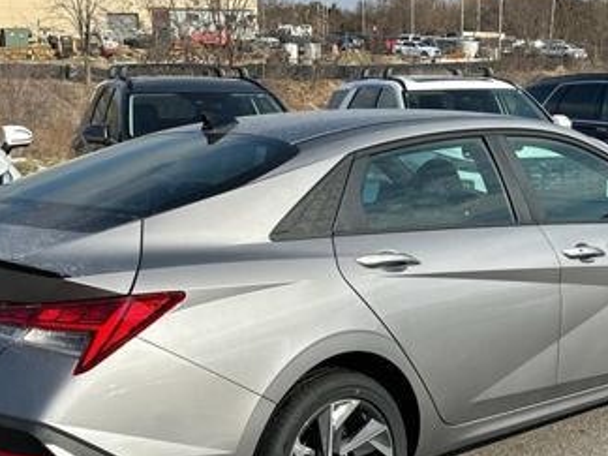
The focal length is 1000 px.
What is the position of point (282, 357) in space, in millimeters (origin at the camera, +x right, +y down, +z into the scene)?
(-71, 428, 3286)

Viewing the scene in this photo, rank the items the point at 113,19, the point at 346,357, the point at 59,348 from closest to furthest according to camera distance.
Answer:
the point at 59,348 → the point at 346,357 → the point at 113,19

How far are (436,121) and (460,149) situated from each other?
0.16m

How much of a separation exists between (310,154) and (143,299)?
992 mm

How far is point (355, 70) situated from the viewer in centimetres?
3603

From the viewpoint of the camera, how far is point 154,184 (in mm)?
3803

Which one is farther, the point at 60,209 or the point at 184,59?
the point at 184,59

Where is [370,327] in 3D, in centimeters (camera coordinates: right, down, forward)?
(24, 35, 354)

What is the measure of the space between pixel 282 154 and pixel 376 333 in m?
0.76

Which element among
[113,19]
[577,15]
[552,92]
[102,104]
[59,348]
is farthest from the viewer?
[577,15]

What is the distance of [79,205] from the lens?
12.3 ft

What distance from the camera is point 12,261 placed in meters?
3.14

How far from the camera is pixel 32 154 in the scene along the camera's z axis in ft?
59.5

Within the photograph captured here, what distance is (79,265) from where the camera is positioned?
3111mm

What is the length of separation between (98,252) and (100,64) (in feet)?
153

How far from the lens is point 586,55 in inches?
1842

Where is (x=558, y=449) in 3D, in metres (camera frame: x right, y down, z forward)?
(1.22, 1.06, 4.69)

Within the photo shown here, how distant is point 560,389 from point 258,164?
1.70m

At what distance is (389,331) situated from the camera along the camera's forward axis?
3.61 metres

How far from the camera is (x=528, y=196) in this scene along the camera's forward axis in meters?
4.36

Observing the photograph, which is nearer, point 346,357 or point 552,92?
point 346,357

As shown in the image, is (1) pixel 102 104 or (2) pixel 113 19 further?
(2) pixel 113 19

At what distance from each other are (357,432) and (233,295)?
756 mm
